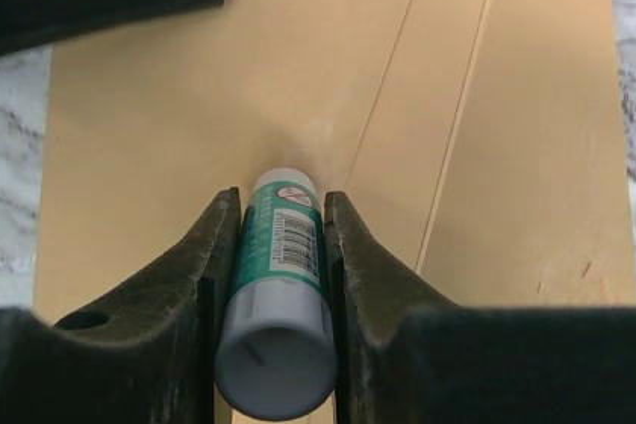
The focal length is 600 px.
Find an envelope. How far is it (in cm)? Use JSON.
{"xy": [408, 47], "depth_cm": 15.4}
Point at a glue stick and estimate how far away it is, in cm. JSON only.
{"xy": [276, 350], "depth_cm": 9.3}
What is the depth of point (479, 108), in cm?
15.9
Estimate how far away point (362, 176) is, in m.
0.164
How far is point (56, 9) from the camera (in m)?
0.117
